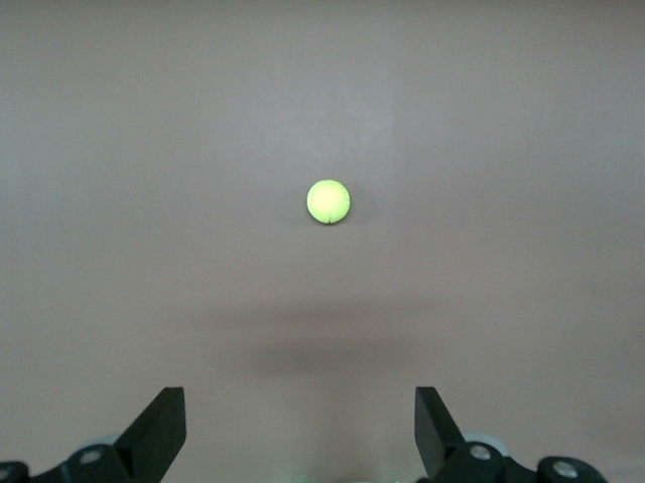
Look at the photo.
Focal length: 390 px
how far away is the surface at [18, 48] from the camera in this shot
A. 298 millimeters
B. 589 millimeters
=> B.
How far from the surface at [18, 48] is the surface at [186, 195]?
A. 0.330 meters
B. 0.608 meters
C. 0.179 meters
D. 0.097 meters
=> A.
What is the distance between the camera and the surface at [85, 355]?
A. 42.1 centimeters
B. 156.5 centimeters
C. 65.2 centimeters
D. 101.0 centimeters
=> C.
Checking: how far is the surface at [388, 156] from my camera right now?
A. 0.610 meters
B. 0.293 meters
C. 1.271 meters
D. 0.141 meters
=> A.
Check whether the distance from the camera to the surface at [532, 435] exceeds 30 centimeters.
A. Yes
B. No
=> A.
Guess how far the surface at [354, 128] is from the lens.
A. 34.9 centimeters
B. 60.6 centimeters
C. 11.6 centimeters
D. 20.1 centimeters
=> B.
